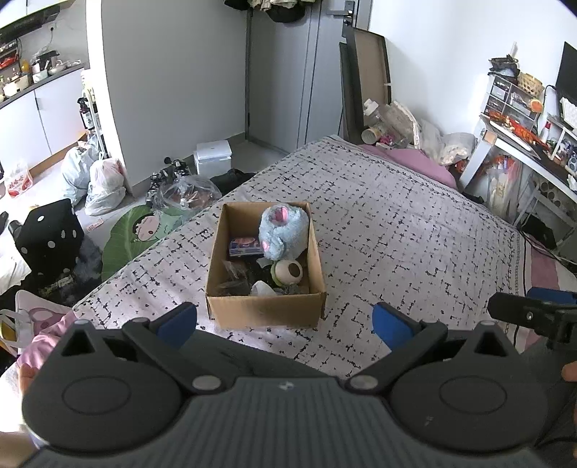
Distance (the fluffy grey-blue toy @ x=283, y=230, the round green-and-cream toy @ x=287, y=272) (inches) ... 2.6
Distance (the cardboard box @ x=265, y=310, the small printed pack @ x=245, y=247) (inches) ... 5.9
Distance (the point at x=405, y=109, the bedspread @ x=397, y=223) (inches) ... 20.2
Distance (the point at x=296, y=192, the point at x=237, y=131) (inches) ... 51.9
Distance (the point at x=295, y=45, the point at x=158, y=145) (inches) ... 36.9
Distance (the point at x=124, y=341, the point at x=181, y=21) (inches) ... 59.3
